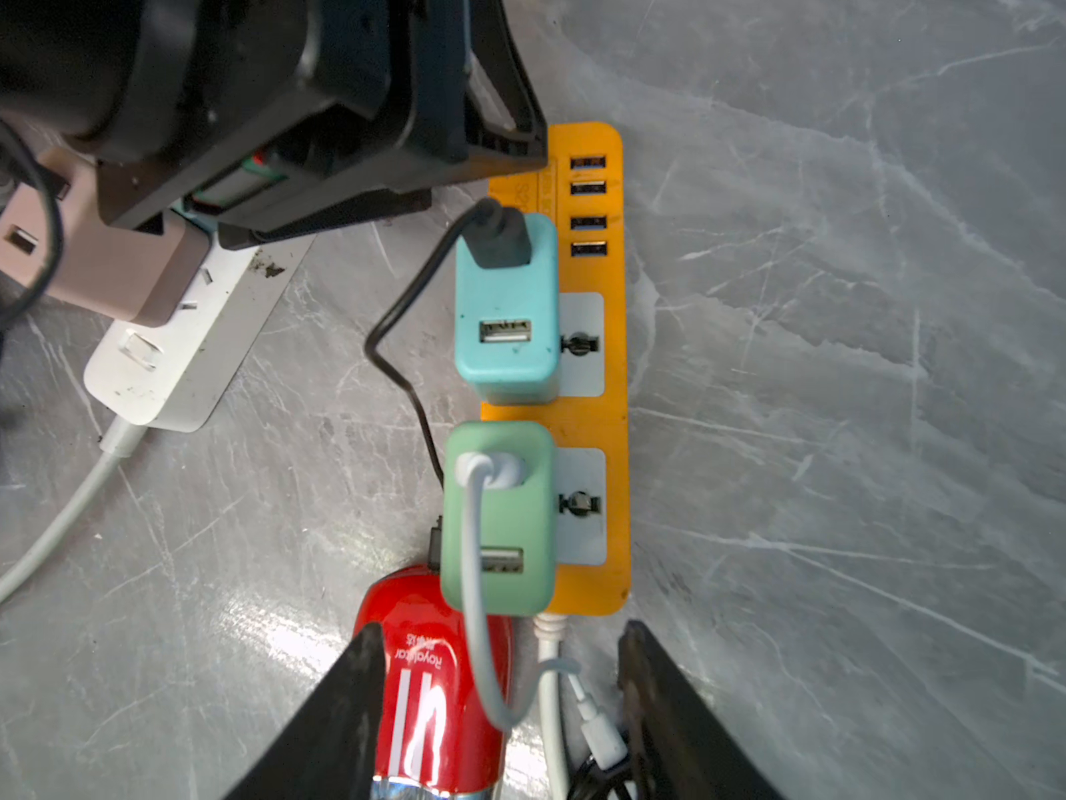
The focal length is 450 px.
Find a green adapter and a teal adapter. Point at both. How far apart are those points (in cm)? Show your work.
Green adapter: at (520, 512), depth ≈ 10.0 cm
Teal adapter: at (506, 298), depth ≈ 10.9 cm
Difference across the image ≈ 4.6 cm
Depth difference = 10.9 − 10.0 = 0.9 cm
Distance = √(difference across the image² + depth difference²) = √(4.6² + 0.9²) = 4.7 cm
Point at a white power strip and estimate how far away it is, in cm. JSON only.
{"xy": [160, 373], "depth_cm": 17.6}
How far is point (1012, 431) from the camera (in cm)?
15.9
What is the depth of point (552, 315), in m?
0.107
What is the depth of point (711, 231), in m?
0.183
